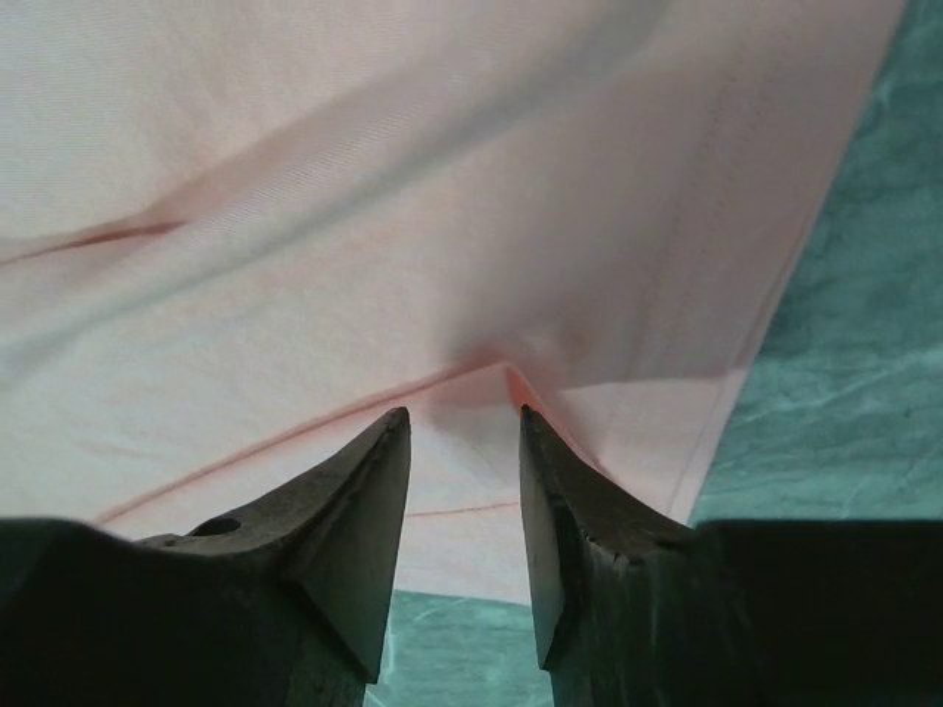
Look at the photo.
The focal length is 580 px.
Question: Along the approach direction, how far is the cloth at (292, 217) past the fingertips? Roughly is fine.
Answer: I'd say 4 centimetres.

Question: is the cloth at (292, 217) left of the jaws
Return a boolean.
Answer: true

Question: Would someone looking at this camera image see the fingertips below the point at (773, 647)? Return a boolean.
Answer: False.

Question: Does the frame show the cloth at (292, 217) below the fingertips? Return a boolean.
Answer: False.

